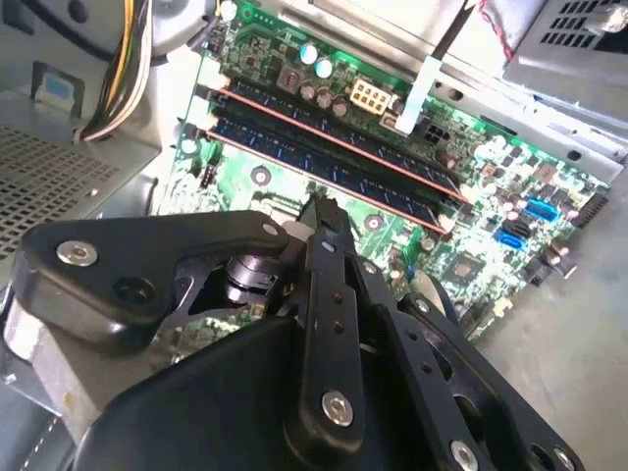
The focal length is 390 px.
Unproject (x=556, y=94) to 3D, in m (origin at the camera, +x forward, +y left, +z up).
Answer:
(0.163, -0.103, 0.059)

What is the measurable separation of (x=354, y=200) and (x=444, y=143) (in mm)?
59

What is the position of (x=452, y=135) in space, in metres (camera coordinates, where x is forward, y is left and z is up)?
(0.214, -0.077, 0.055)

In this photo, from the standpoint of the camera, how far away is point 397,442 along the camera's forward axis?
0.227 feet

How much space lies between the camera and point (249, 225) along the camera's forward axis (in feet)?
0.357

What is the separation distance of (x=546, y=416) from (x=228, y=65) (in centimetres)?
26.3

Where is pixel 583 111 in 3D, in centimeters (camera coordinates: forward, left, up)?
(14.9, -10.5, 4.8)

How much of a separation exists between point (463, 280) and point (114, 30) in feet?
0.837

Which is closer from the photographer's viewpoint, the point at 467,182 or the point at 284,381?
the point at 284,381

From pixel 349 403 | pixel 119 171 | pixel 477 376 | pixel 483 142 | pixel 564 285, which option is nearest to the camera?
pixel 349 403

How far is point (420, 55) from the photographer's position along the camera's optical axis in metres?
0.207

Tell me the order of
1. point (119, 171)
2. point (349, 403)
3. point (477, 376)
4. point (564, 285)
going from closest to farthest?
1. point (349, 403)
2. point (477, 376)
3. point (119, 171)
4. point (564, 285)

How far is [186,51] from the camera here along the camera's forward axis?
19.5cm

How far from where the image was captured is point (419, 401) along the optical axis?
72mm

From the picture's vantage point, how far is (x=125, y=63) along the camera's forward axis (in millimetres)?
196

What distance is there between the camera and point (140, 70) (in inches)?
7.78

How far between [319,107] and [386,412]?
16.1 cm

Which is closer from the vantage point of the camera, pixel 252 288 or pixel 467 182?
pixel 252 288

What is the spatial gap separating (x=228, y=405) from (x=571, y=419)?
0.224m

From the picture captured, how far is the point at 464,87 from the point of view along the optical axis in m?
0.213

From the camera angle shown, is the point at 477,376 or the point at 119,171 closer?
the point at 477,376

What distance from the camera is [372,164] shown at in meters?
0.219

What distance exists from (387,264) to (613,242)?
129 millimetres
